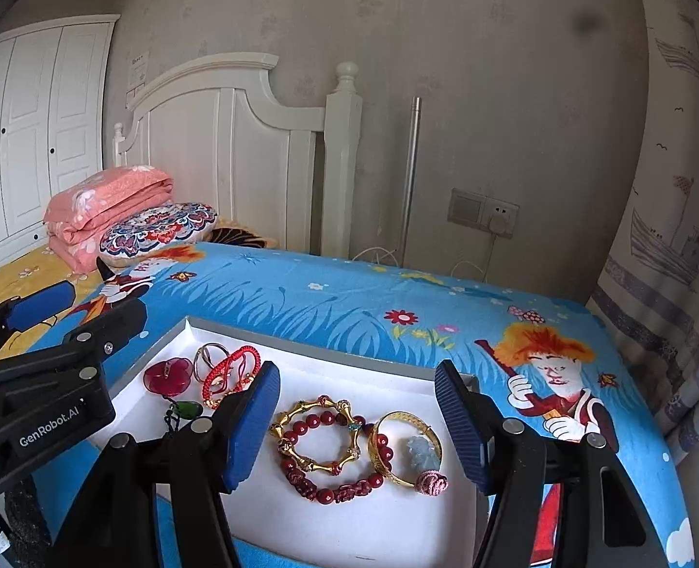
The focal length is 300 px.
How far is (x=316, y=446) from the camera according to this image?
0.653 feet

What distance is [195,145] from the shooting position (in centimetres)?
94.6

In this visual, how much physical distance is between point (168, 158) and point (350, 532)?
4.519 ft

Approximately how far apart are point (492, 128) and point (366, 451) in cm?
72.1

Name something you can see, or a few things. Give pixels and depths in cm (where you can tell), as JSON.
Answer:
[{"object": "gold bamboo bangle", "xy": [316, 433]}, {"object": "shallow white-lined tray", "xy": [355, 530], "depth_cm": 14.1}, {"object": "pink ring", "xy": [432, 482]}, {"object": "dark red bead bracelet", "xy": [335, 482]}]

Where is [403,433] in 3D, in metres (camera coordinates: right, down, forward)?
(0.042, 0.117, 0.211)

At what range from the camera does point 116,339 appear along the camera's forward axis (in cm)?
10.6

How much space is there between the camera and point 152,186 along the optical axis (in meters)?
0.98

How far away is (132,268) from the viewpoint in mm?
422

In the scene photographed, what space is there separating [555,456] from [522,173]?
72.8 cm

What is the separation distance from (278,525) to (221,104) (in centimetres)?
110.6

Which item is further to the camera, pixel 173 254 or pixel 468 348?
pixel 173 254

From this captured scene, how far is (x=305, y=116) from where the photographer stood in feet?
2.38

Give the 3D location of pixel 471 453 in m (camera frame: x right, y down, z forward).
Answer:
(0.036, 0.050, 0.073)

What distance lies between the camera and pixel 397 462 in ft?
0.62

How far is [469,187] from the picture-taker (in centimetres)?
67.9

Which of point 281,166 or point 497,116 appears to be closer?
point 497,116

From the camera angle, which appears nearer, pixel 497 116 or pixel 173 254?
pixel 173 254
